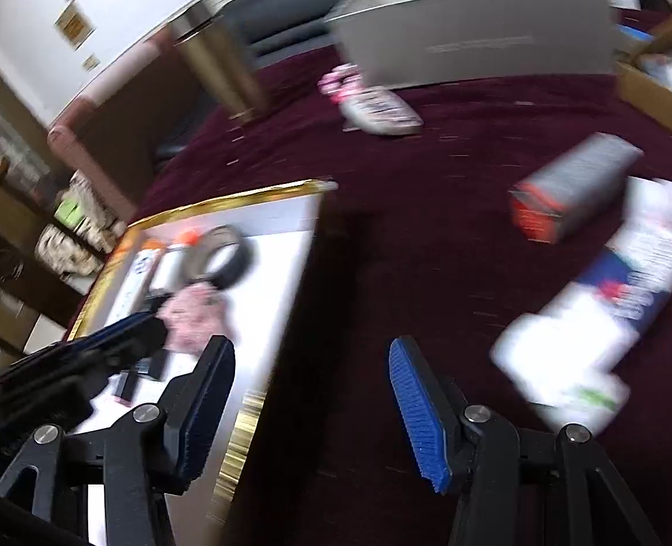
### What distance is the plush toy at (195, 315) from the camera at?
(1) 235 mm
(2) 62 mm
(3) 121 mm
(1) 235 mm

### how far away is the blue label at (609, 299) from the camera in this shot
(1) 126 mm
(2) 83 mm
(3) 189 mm
(1) 126 mm

### depth of the red-and-black packet at (566, 194)
(1) 170 mm
(2) 344 mm
(3) 242 mm
(4) 490 mm
(1) 170 mm

### does the camera sit more than 500 mm from pixel (538, 120)
(1) No
(2) Yes
(1) No

